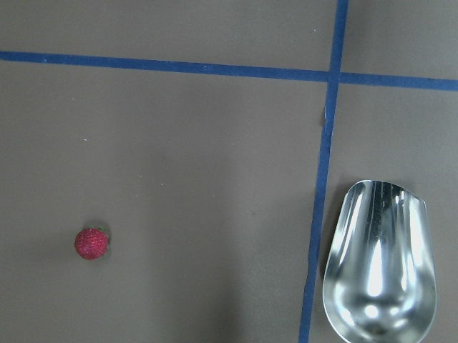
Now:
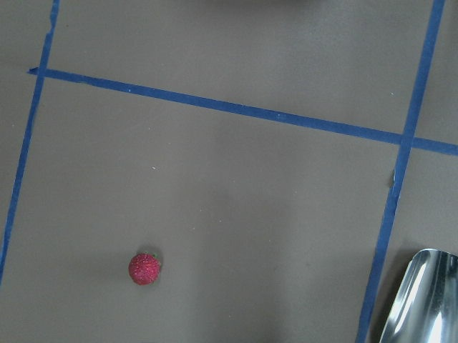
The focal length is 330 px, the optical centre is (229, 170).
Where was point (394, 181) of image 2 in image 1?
[326, 119]
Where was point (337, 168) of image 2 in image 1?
[269, 114]
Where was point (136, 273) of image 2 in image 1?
[81, 248]
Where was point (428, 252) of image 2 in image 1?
[363, 184]
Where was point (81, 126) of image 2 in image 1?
[0, 105]
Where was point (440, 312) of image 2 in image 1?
[379, 239]
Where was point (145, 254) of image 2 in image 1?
[90, 229]
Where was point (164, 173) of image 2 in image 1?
[97, 143]
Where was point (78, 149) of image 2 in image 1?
[2, 131]
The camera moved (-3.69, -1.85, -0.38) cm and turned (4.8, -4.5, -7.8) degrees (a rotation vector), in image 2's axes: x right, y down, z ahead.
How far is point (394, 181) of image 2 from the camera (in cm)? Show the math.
Match in image 1: (326, 119)
Lens distortion: small
With the camera's turn undone = (326, 119) rotated by (-4.8, 4.5, 7.8) degrees = (358, 162)
Shift in x = 358 - 394 = -36 px
Pixels from centre = 358 - 229 = 129 px
Depth = (focal length * move right - pixels from centre * move ahead) / shift = (330 * (-3.69) - 129 * (-0.38)) / (-36) = (-1217.7 - (-49.02)) / (-36) = -1168.68 / (-36) = 32.5 cm
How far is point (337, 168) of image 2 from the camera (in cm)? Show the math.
Match in image 1: (269, 114)
Lens distortion: small
With the camera's turn undone = (269, 114) rotated by (-4.8, 4.5, 7.8) degrees = (300, 149)
Shift in x = 300 - 337 = -37 px
Pixels from centre = 300 - 229 = 71 px
Depth = (focal length * move right - pixels from centre * move ahead) / shift = (330 * (-3.69) - 71 * (-0.38)) / (-37) = (-1217.7 - (-26.98)) / (-37) = -1190.72 / (-37) = 32.2 cm
